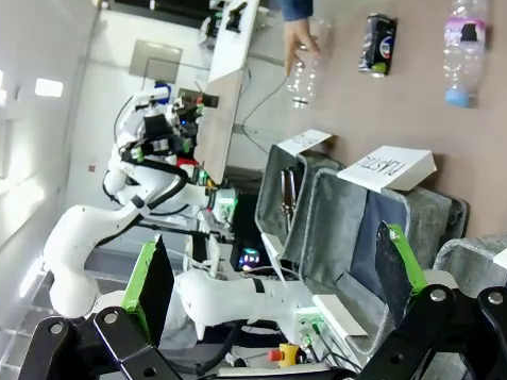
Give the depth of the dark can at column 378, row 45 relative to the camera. Roughly 25.7in from the viewpoint.
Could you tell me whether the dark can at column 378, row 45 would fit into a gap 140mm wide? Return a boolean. True
